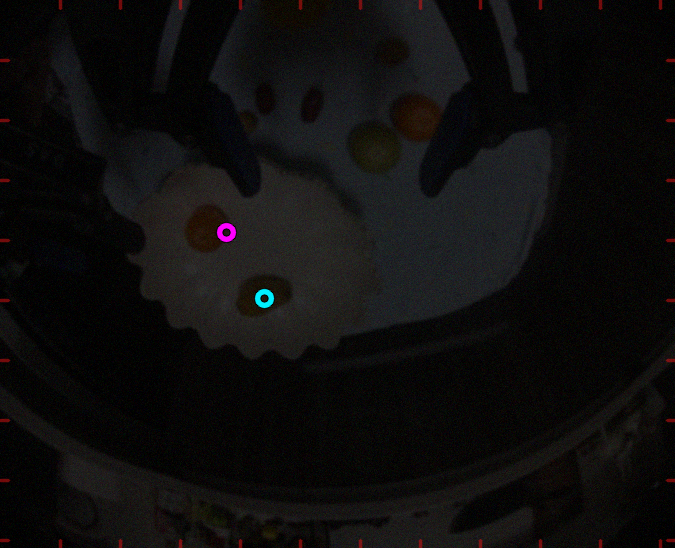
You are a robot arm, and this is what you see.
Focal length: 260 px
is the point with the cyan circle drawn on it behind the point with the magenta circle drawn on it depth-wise yep
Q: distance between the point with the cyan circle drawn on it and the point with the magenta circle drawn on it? 0.093 m
